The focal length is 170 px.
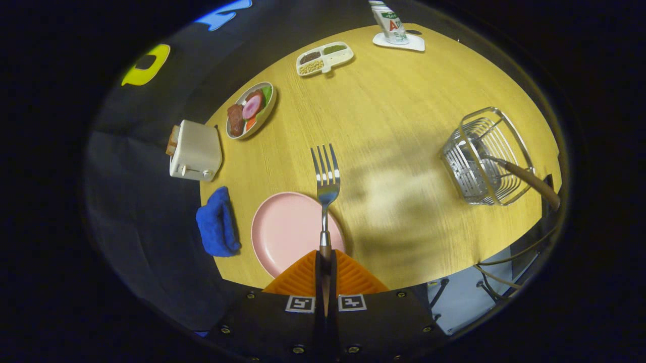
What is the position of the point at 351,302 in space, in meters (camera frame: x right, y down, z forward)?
(0.012, 0.064, 0.062)

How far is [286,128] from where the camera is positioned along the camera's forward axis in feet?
1.08

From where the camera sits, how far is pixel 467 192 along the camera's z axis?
147mm

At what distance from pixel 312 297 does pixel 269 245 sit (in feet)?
0.86

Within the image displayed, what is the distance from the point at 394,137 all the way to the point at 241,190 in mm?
356

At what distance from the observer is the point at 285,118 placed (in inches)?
13.36

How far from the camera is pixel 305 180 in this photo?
0.29m

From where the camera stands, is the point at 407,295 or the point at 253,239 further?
the point at 253,239

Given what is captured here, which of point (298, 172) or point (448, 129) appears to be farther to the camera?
point (298, 172)

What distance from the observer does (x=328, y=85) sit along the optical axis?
30.2 cm

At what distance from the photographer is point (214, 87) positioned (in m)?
0.42

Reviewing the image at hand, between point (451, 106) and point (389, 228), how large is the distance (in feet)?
0.83

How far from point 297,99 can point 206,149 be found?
305 millimetres

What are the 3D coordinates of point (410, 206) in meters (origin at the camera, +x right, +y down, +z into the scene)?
(0.114, 0.029, 0.204)

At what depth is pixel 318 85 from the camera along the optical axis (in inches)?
12.37

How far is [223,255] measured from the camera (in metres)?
0.33

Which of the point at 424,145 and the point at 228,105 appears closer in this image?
the point at 424,145

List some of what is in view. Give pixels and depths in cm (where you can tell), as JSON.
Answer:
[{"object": "wire cutlery holder", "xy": [482, 159]}, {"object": "pink plate", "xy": [287, 229], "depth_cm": 28.3}, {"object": "metal fork", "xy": [327, 176], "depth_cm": 16.4}, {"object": "white toaster", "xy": [196, 151], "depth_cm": 33.8}, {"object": "wooden table", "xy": [404, 111], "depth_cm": 22.4}, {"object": "blue cloth", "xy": [217, 222], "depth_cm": 32.1}]
